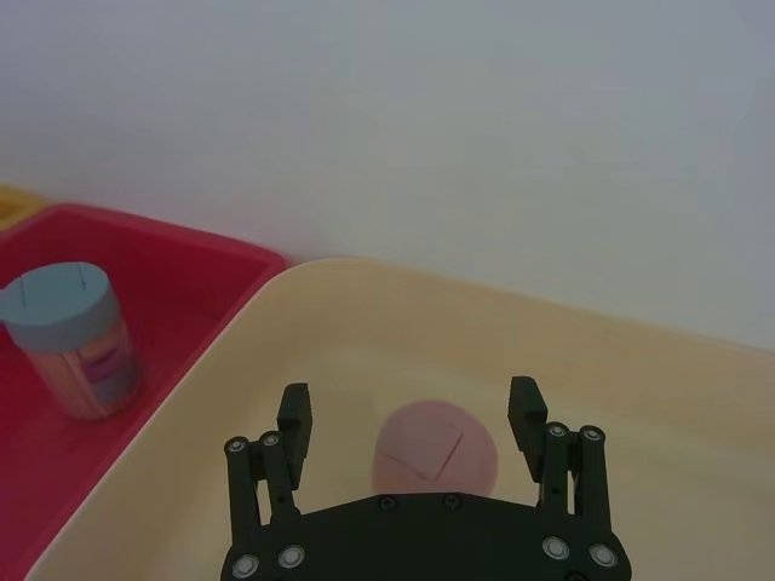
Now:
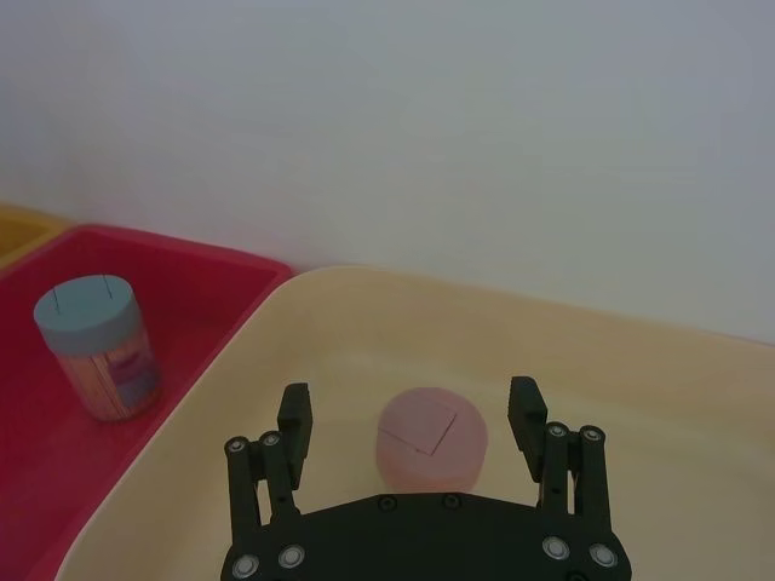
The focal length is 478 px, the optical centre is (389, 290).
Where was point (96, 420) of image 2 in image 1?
[70, 418]
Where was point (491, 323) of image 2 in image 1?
[499, 325]
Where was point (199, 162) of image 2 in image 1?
[185, 140]
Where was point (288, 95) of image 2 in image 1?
[284, 67]
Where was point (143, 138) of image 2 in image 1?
[124, 112]
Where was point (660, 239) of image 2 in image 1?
[693, 241]
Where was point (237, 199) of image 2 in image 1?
[227, 181]
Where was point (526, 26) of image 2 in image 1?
out of view
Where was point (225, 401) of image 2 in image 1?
[208, 406]
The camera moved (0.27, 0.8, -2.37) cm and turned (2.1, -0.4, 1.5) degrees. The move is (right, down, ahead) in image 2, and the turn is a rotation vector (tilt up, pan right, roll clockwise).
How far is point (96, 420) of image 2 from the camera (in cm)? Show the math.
Same point in image 1: (70, 418)
Lens distortion: small
With the camera's turn undone = (70, 418) rotated by (-2.1, 0.4, -1.5) degrees = (75, 445)
Disparity in y = 445 - 420 = 25 px
Pixels from centre = 445 - 290 = 155 px
Depth = (focal length · move down - pixels from centre · move ahead) / disparity = (478 · 0.8 - 155 · (-2.37)) / 25 = (382.4 - (-367.35)) / 25 = 749.75 / 25 = 30.0 cm
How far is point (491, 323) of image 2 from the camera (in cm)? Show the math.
Same point in image 1: (499, 325)
Lens distortion: small
With the camera's turn undone = (499, 325) rotated by (-2.1, 0.4, -1.5) degrees = (504, 340)
Disparity in y = 340 - 323 = 17 px
Pixels from centre = 340 - 290 = 50 px
Depth = (focal length · move down - pixels from centre · move ahead) / disparity = (478 · 0.8 - 50 · (-2.37)) / 17 = (382.4 - (-118.5)) / 17 = 500.9 / 17 = 29.5 cm
